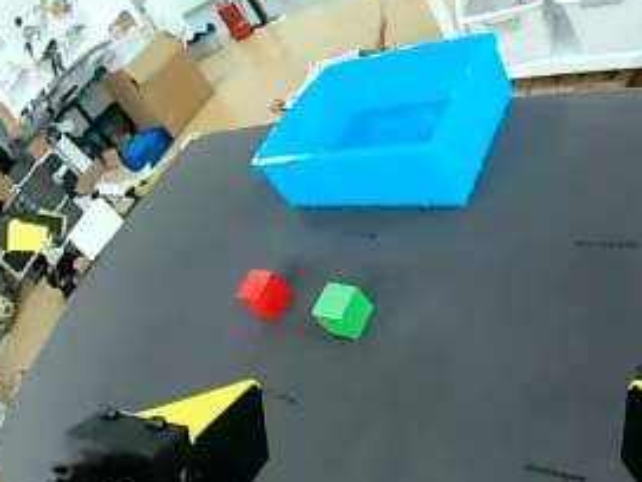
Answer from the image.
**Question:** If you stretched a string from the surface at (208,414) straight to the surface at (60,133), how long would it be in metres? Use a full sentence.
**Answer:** As the crow flies, the surface at (208,414) to the surface at (60,133) is 4.4 metres.

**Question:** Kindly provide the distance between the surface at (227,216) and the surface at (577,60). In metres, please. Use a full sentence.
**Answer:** Taking depth into account, the surface at (227,216) and the surface at (577,60) are 1.3 metres apart.

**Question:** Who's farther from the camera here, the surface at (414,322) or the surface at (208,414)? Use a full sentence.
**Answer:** Of the pair the surface at (414,322) and the surface at (208,414), the one farther out is the surface at (414,322).

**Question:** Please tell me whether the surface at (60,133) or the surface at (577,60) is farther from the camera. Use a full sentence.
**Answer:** Of the surface at (60,133) and the surface at (577,60), the camera is farther from the surface at (60,133).

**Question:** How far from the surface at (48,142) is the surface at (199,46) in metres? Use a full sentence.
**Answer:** The vector from the surface at (199,46) to the surface at (48,142) has a length of 1.6 metres.

